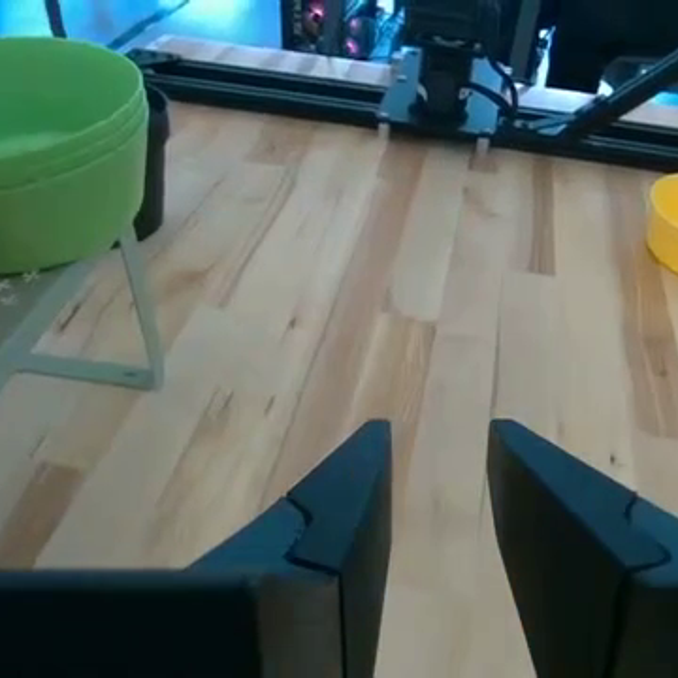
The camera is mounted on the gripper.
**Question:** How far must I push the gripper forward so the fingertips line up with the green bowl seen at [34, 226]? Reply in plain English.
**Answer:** The approach-axis offset between the TCP and the green bowl seen at [34, 226] is 5.2 inches.

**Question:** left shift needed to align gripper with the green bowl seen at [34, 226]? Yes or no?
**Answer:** Yes

